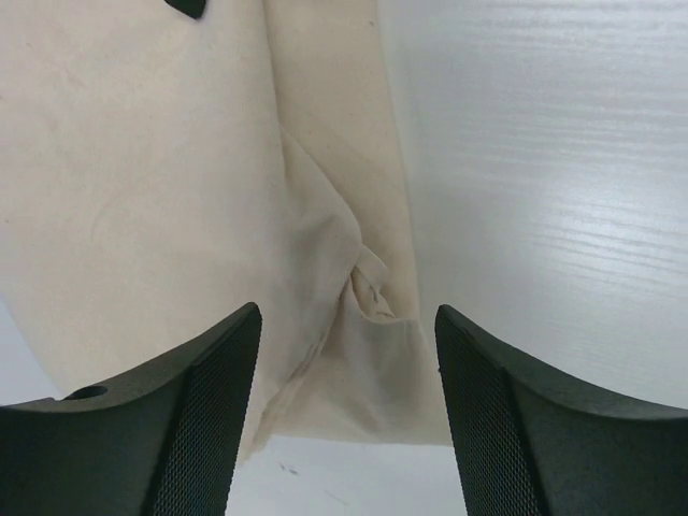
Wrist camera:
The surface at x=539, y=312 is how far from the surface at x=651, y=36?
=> They're about 0.116 meters apart.
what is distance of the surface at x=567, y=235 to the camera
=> Close to 0.180 meters.
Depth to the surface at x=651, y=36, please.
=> 0.150 meters or so.
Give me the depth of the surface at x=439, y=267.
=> 0.202 meters.
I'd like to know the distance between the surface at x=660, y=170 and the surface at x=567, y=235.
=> I get 0.041 meters.
